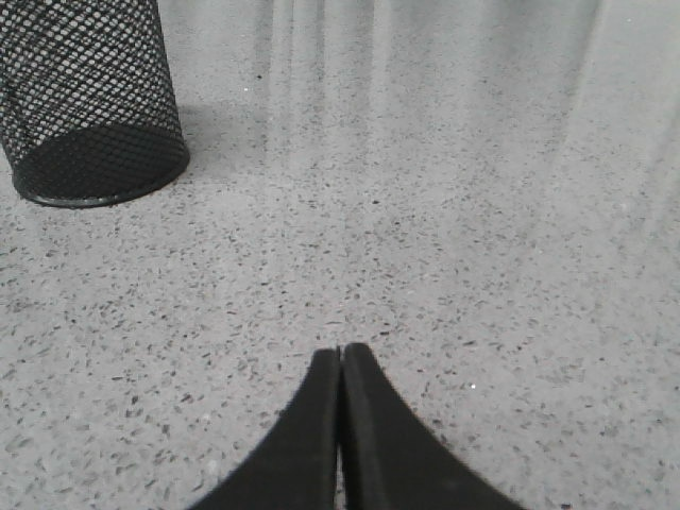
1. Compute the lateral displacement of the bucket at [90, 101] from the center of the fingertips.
My estimate is 10.8 centimeters left.
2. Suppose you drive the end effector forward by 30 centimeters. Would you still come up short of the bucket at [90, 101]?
no
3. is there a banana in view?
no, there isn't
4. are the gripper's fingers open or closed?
closed, tips together
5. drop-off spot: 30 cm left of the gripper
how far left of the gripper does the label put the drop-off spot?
30 cm
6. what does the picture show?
a black mesh container stands at the upper left of a speckled grey surface, with dark gripper fingers at the bottom edge.
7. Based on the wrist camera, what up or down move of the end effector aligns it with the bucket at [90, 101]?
Just 4.9 centimeters up.
